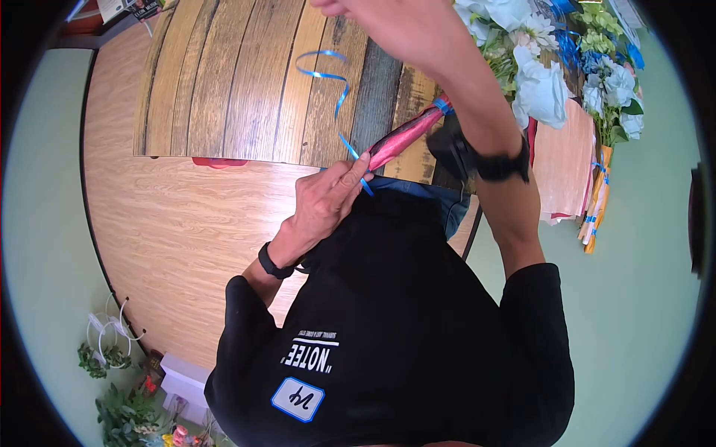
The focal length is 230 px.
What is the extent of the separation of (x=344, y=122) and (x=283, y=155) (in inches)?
3.89

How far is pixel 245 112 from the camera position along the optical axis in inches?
11.23

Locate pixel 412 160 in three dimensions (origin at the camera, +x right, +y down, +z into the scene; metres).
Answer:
(0.084, -0.090, 0.328)

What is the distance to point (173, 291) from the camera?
4.118 feet

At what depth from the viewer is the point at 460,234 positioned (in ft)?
3.975

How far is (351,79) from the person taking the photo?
0.283 metres

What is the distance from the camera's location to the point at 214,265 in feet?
3.988

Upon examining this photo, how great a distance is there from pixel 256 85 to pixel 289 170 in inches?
30.88

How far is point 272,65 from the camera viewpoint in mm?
264

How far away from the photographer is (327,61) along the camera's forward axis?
270 mm

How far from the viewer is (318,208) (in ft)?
0.870

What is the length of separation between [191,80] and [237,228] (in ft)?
3.224

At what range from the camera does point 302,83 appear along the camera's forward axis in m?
0.281

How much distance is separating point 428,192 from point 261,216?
87.1 cm

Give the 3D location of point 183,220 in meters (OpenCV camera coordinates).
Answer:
(-1.009, -0.005, 1.071)

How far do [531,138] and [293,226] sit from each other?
0.441 metres

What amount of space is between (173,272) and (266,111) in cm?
152.2

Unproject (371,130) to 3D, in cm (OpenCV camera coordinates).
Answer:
(2.3, -12.9, 31.2)
